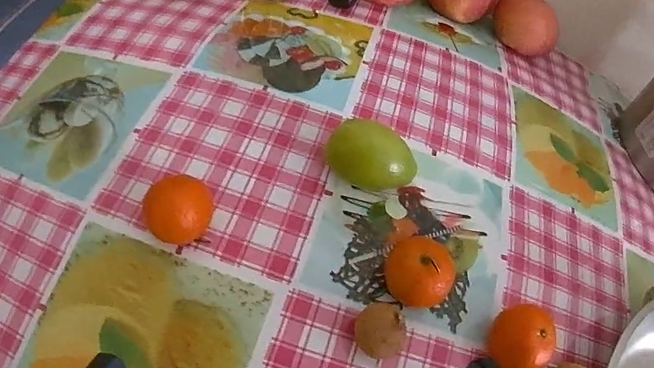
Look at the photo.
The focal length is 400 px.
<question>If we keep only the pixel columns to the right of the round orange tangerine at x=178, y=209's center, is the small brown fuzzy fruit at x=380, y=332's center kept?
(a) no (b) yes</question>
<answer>(b) yes</answer>
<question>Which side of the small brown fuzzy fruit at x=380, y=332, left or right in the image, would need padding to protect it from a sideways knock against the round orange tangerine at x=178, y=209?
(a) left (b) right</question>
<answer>(a) left</answer>
